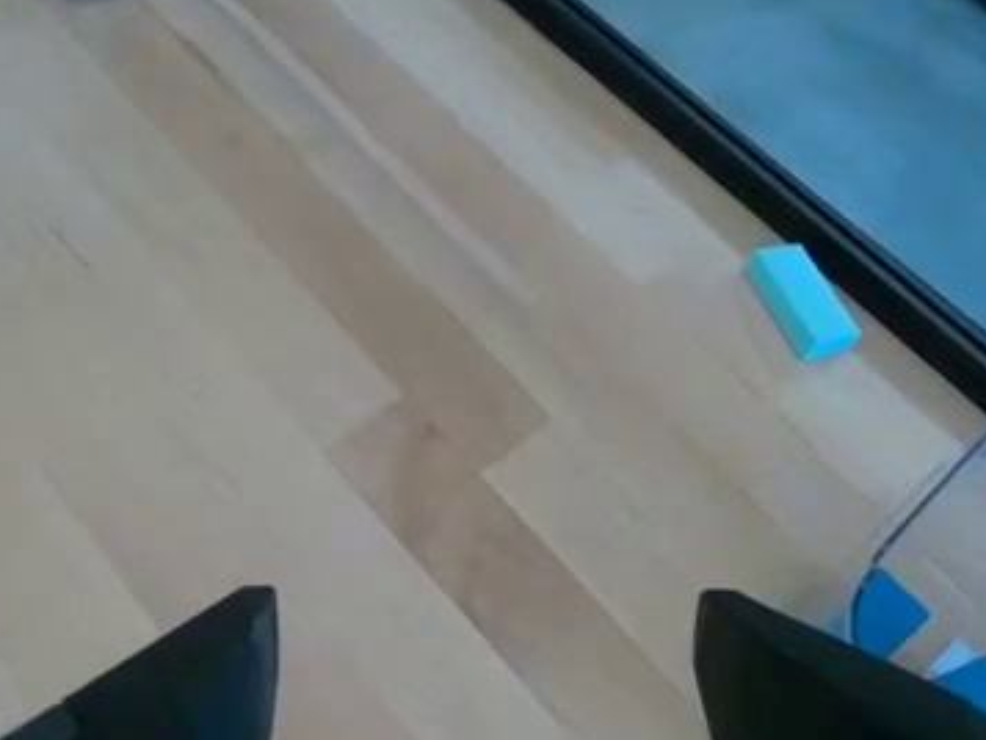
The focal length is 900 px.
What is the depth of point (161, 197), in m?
0.420
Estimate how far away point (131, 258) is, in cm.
39.9
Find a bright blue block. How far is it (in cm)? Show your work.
Position in the image: (821, 332)
Edges: (765, 248), (836, 354)
Apparent span = sqrt((836 - 765)^2 + (354 - 248)^2) = 128 px
Real span ≈ 6.4 cm
Depth = focal length * real span / apparent span = 900 * 6.4 / 128 = 45.0 cm
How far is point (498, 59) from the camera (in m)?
0.518
